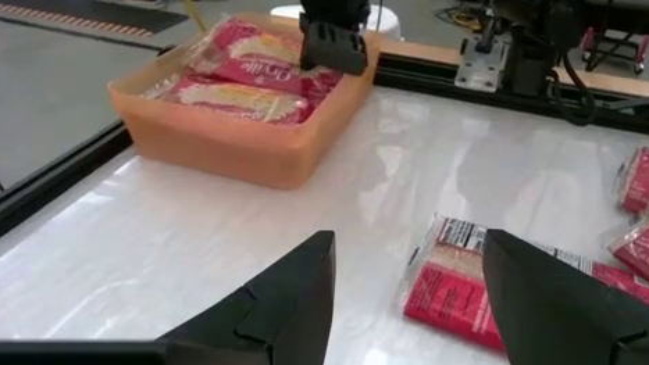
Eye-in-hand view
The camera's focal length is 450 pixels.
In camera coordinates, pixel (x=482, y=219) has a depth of 36 cm.
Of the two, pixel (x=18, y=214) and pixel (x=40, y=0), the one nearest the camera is pixel (x=18, y=214).
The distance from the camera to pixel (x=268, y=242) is 34 cm.
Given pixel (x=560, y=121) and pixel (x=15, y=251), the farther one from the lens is pixel (x=560, y=121).
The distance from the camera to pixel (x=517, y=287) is 8 cm.
